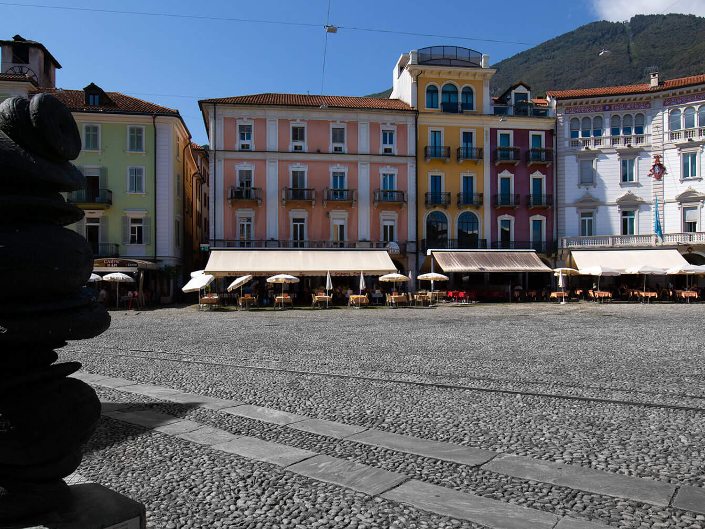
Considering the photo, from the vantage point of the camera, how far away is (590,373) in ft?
29.8

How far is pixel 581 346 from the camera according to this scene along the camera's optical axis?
12386mm

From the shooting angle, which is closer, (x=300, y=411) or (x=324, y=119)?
(x=300, y=411)

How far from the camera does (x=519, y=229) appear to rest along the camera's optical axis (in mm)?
36966

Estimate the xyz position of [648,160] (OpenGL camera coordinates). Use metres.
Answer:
(19.44, 6.83, -35.64)

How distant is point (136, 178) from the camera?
3207 centimetres

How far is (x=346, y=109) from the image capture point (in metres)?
34.8

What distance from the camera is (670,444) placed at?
17.3 feet

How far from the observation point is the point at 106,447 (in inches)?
211

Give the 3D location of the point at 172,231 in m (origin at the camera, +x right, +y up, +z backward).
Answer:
(-10.60, 1.99, -32.80)

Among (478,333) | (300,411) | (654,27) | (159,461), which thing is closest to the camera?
(159,461)

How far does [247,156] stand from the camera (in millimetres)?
33898

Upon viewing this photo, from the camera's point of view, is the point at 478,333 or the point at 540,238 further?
the point at 540,238

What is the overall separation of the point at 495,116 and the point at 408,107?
5.94 meters

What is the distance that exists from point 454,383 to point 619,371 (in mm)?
3047

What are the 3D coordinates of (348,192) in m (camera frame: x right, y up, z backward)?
(-0.25, 4.58, -34.81)

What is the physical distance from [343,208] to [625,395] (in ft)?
93.2

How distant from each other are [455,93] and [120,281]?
78.3ft

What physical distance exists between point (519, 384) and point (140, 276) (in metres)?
26.4

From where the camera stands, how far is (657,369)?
30.7 ft

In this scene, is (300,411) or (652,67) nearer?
(300,411)

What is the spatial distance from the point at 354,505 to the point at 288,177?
31.5 m

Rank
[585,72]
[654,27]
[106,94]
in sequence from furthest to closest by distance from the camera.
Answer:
[585,72] > [106,94] > [654,27]
